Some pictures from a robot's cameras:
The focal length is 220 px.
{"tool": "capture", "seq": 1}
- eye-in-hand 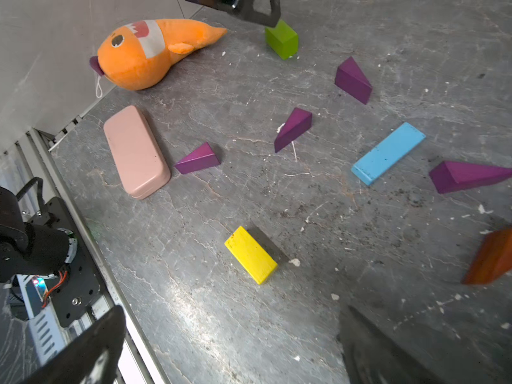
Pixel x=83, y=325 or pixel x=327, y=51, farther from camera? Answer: pixel x=327, y=51
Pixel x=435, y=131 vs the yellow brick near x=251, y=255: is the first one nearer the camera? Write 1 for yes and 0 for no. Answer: 0
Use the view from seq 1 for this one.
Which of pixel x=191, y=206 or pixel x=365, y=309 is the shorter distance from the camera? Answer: pixel x=365, y=309
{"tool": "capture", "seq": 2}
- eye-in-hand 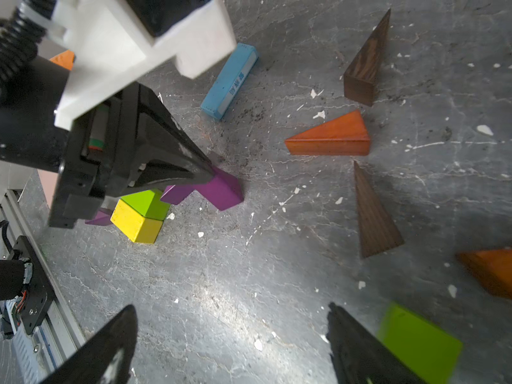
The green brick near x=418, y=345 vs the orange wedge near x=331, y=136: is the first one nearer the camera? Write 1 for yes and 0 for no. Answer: 1
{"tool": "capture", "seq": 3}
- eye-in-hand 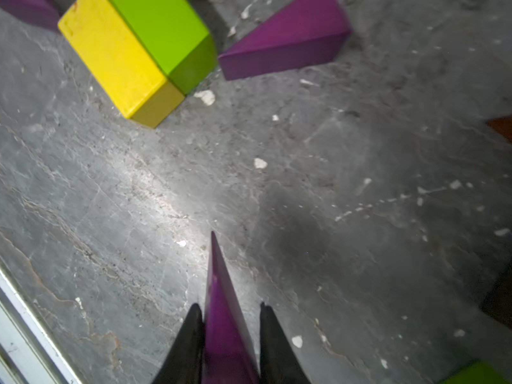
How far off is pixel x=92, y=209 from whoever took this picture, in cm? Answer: 13.9
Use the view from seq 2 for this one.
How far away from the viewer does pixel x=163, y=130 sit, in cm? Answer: 14.2
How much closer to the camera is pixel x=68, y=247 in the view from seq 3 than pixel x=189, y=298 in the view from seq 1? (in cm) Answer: 12.2
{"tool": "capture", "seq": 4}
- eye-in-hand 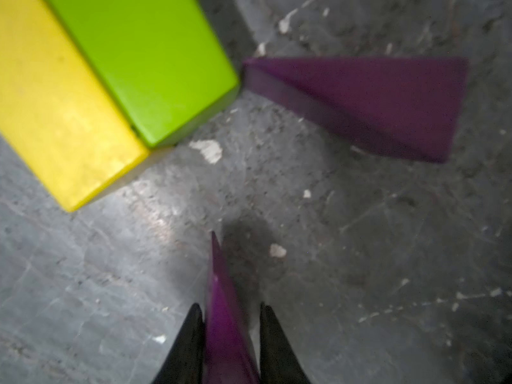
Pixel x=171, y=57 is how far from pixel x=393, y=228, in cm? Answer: 10.7
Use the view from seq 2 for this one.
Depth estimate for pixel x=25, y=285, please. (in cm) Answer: 34.0
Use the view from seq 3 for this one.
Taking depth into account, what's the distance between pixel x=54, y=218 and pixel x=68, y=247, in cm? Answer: 2.1
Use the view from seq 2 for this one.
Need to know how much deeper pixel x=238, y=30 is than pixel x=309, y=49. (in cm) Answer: 5.2
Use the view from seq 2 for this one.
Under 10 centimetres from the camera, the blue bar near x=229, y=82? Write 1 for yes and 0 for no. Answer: 0
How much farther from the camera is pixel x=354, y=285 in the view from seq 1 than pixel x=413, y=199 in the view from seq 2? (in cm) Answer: 7.8
